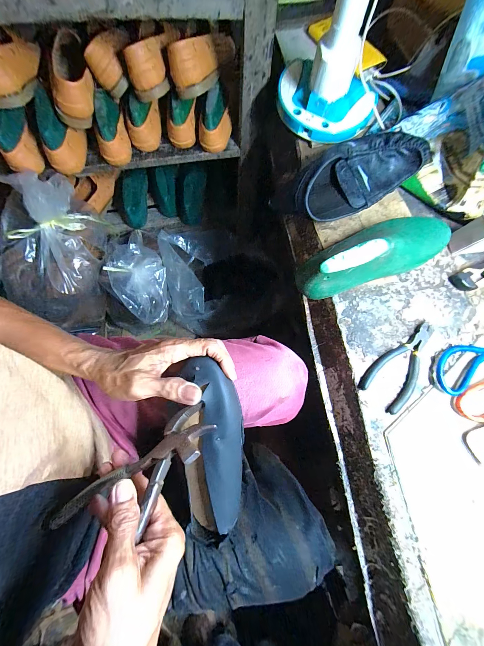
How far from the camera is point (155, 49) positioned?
49.1cm

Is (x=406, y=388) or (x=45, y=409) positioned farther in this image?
(x=406, y=388)

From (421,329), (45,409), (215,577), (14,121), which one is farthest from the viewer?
(14,121)

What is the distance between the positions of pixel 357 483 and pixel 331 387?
14.4cm

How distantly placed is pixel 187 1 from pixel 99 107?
28.9 cm

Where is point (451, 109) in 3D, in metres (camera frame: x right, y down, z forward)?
(0.312, -0.317, 0.374)

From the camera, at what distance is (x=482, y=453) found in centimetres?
35.1

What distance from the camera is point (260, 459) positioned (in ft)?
1.745

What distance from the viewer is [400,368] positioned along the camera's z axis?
38.1 centimetres

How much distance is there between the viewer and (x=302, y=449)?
2.675 feet

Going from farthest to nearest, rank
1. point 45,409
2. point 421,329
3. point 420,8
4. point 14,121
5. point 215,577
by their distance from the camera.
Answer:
point 14,121
point 420,8
point 421,329
point 215,577
point 45,409

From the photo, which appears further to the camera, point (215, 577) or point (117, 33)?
point (117, 33)

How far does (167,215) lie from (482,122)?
2.599 feet

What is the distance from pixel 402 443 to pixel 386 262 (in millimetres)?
254

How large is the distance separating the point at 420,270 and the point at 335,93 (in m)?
0.333

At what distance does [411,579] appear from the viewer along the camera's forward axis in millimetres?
311

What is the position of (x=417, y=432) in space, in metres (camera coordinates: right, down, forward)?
(0.250, 0.155, 0.357)

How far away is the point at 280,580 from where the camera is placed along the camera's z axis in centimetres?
33.8

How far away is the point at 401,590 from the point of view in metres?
0.320

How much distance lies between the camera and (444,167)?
43.0 cm

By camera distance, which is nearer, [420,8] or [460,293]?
[460,293]

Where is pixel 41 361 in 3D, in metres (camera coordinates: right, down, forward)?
(-0.236, 0.046, 0.296)

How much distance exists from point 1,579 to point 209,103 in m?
0.799
